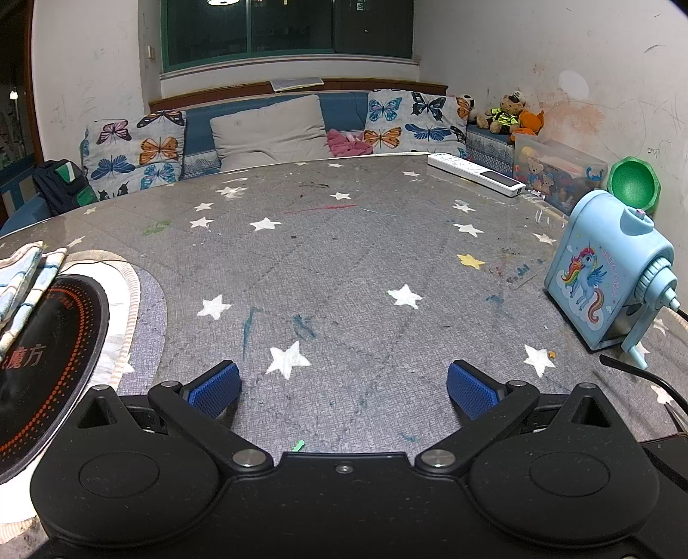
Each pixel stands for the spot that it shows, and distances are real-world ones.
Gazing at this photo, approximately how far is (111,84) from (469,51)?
2309 millimetres

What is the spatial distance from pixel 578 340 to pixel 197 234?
329mm

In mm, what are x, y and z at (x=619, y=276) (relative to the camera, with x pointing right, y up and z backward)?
(157, 6, -135)

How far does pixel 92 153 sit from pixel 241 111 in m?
0.851

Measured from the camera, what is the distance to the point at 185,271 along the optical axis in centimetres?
23.3

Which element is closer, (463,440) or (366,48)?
(463,440)

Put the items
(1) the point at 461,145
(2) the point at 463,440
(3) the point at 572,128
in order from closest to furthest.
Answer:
(2) the point at 463,440 → (3) the point at 572,128 → (1) the point at 461,145

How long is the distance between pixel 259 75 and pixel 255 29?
47.4 cm

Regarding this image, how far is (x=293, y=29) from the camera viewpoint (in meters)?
1.939

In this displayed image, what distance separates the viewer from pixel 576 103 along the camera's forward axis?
1.107 meters

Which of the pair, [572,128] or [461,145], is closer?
[572,128]

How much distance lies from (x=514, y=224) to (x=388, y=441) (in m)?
0.279

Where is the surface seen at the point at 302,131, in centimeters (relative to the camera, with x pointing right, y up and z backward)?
(-22.5, 81.2, -153.5)

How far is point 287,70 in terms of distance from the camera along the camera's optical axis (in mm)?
1970

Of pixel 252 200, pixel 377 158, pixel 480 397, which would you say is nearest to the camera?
pixel 480 397

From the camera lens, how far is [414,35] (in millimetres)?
2142

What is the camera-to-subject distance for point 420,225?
11.66 inches

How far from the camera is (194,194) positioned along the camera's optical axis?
0.376 meters

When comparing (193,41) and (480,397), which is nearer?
(480,397)

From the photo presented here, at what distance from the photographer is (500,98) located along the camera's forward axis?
1.594 m

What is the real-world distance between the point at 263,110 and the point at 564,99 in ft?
5.208

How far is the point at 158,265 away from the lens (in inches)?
9.43

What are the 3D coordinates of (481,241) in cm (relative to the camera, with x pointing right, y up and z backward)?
(12.5, 4.3, -27.6)
